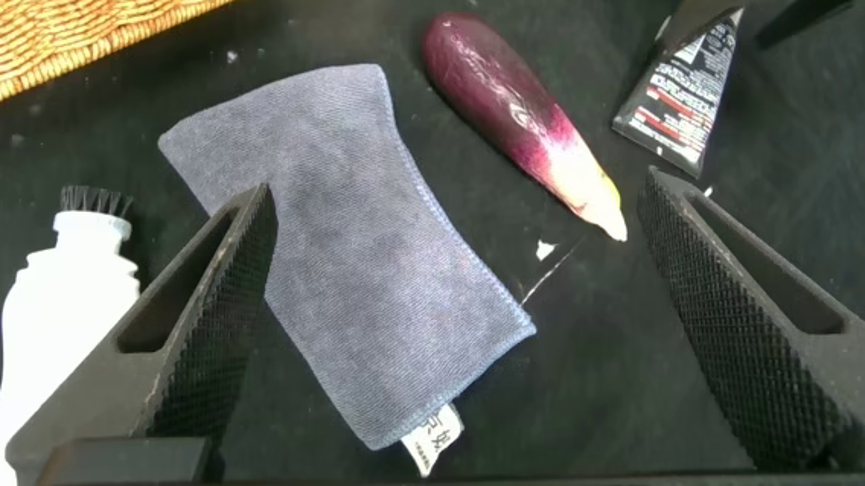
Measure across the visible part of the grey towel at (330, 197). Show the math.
Real span ≈ 16.7 cm
Edges: (257, 90), (463, 391)
Span in the image = √((463 - 257)² + (391 - 90)²) = 365 px
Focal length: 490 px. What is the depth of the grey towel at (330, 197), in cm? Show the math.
Depth = focal length × real span / span in the image = 490 × 16.7 / 365 = 22.4 cm
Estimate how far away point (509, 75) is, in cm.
27.2
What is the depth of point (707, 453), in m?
0.278
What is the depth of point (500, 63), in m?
0.273
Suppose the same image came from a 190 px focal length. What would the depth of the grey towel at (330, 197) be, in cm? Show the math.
Depth = focal length × real span / span in the image = 190 × 16.7 / 365 = 8.7 cm
